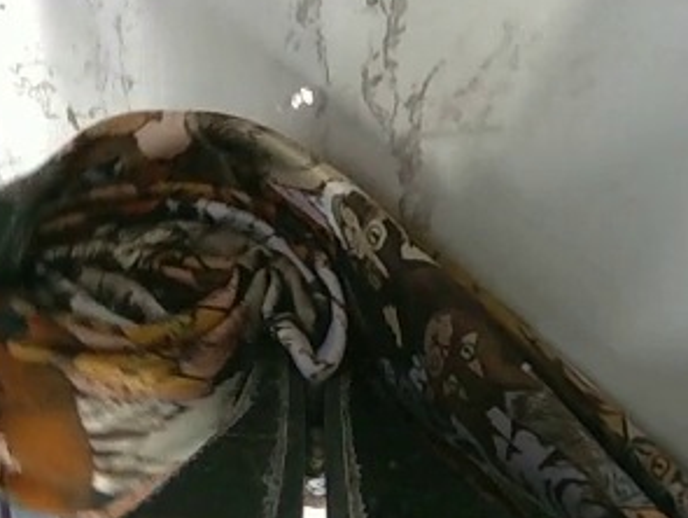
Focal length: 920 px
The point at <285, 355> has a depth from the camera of 13.2 centimetres.
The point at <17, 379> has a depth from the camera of 13.8 centimetres.
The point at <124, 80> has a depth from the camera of 19.5 centimetres.
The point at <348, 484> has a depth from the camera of 8.9 centimetres.
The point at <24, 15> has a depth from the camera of 23.5 centimetres.
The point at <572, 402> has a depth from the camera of 10.8 centimetres.
